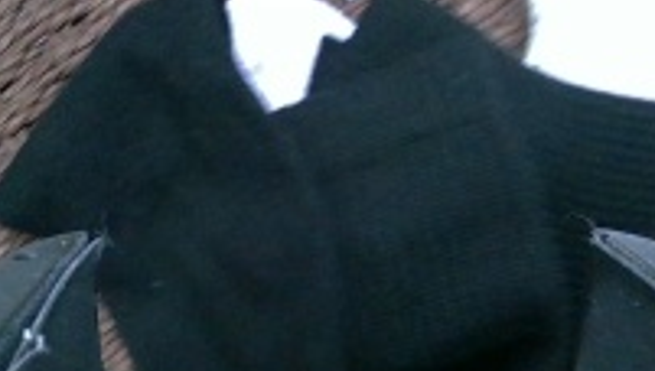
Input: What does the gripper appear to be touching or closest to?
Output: The gripper's fingers are on either side of a dark, ribbed piece of fabric and appear to be touching or very close to it.
Input: Check whether the distance from the camera to the surface at (353, 281) is below 3 inches. True or false?
Output: False
Input: How far does the camera sit from the spot at (395, 281)?
Output: 6.2 inches
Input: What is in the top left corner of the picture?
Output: It is a brown, woven-looking surface, partly covered by dark fabric.
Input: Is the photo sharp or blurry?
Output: Somewhat blurry
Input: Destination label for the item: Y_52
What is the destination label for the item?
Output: The destination label is Y_52.
